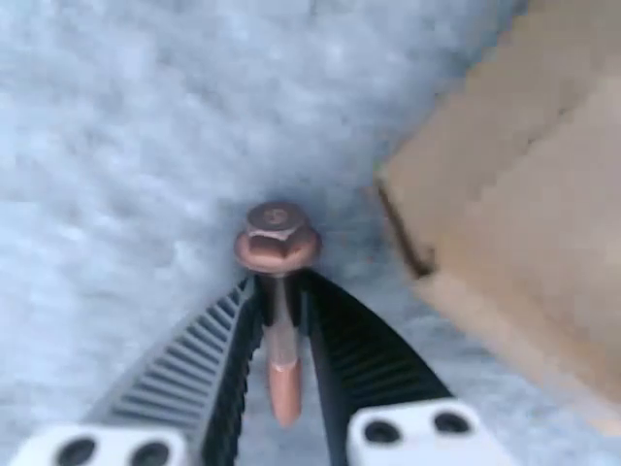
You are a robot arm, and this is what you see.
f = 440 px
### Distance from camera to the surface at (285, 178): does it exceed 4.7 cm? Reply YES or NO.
YES

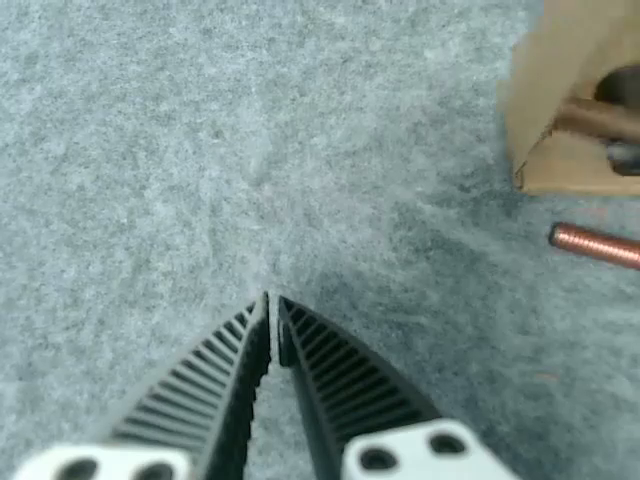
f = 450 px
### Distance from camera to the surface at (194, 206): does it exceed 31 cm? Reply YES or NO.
NO

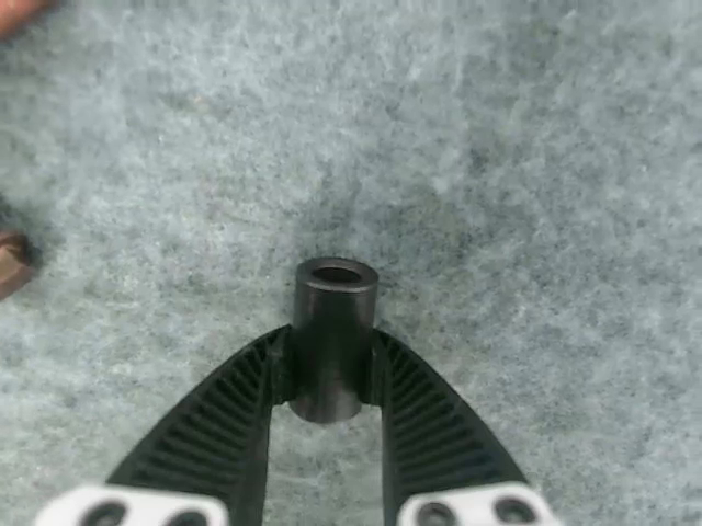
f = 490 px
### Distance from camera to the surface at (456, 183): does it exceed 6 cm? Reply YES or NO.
YES

